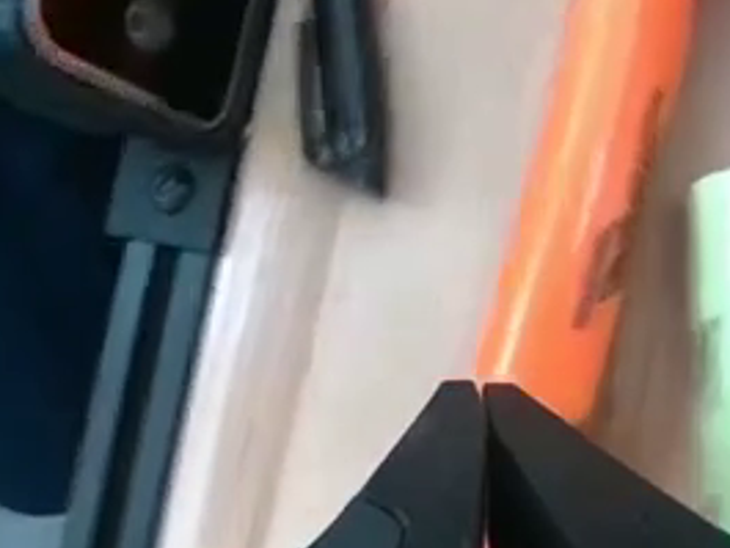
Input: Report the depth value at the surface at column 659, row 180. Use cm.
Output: Around 13.0 centimetres.
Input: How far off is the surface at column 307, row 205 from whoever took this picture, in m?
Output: Around 0.153 metres.
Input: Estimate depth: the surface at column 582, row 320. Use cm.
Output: Around 11.6 centimetres.
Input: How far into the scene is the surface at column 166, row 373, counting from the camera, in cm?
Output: Around 16.0 centimetres.
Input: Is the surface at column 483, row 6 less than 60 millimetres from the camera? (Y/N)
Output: N.
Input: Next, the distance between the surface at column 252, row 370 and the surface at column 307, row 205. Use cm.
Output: Around 3.0 centimetres.
